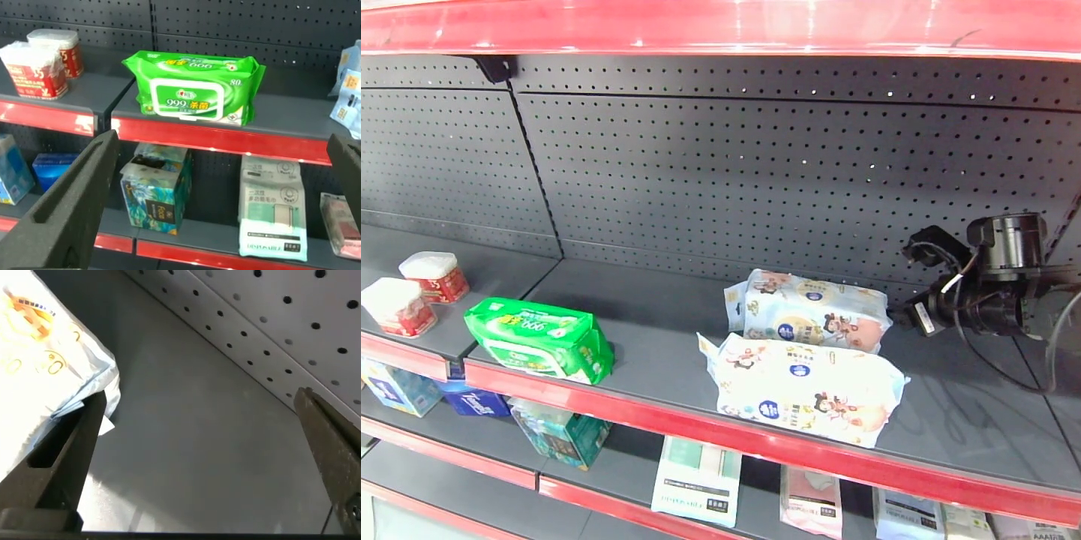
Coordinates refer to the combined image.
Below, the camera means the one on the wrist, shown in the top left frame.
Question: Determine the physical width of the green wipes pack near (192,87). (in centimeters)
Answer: approx. 10.5 cm

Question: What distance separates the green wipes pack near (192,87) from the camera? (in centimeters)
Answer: approx. 41.1 cm

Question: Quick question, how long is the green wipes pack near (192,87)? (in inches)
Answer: approx. 7.4 in

